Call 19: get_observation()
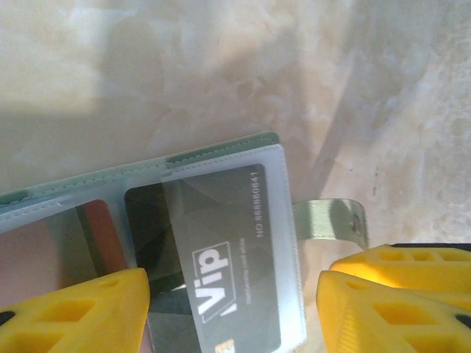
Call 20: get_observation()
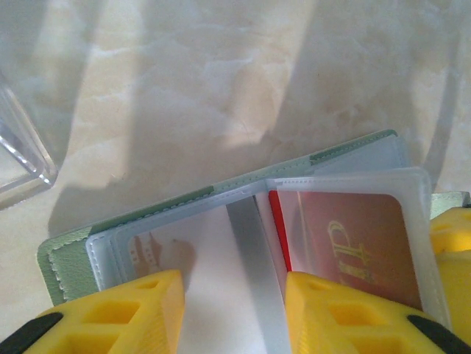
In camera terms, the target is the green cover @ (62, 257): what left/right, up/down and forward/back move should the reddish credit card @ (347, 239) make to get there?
8.1 cm to the left; 0.7 cm down; 0.9 cm forward
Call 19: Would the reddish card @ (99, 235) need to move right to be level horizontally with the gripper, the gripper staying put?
yes
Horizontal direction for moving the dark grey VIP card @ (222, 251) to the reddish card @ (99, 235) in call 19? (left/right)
left
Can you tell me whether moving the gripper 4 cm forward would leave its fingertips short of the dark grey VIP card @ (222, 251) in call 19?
no
